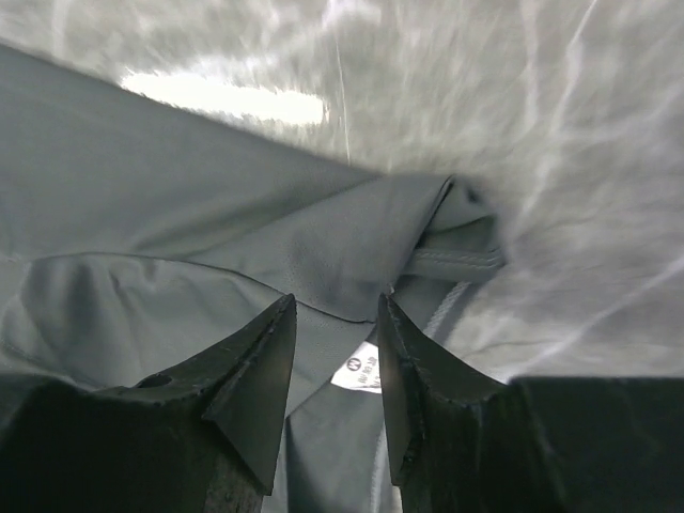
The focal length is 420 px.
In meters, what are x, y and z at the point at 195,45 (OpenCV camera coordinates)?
(-0.067, -0.091, 0.181)

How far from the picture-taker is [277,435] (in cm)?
11.8

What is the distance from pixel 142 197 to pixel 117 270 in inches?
1.68

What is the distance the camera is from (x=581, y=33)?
0.15 meters

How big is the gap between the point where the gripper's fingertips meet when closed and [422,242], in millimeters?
54

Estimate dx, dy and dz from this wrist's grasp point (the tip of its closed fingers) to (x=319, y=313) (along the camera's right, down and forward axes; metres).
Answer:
(-0.009, 0.009, 0.049)

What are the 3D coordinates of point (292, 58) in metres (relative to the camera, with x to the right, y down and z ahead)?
(-0.024, -0.081, 0.174)

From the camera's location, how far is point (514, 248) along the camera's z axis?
0.18 m

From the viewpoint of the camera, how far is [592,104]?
15.6cm

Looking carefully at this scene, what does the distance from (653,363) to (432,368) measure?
148 millimetres

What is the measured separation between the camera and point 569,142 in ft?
0.53

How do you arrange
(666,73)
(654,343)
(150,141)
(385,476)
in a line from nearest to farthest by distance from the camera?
1. (666,73)
2. (654,343)
3. (150,141)
4. (385,476)

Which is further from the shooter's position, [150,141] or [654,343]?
[150,141]

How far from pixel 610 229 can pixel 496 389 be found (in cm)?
13.0

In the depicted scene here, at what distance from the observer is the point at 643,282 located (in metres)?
0.17

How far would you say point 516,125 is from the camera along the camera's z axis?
0.16 meters

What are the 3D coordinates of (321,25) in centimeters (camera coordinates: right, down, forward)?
(-1.2, -9.2, 16.8)

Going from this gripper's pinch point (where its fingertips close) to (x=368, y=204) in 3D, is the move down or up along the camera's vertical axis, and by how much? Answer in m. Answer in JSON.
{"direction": "up", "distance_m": 0.040}

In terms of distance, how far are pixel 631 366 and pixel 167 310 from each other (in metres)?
0.22

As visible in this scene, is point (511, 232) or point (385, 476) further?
point (385, 476)

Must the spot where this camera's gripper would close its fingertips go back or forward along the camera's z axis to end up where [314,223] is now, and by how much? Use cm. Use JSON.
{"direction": "forward", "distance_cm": 3.7}

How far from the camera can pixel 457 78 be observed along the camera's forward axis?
0.535 ft

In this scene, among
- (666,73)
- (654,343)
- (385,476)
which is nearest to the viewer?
(666,73)

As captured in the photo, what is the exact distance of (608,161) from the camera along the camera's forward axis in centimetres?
16.0

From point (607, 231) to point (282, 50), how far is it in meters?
0.15

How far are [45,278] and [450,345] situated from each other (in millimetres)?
214
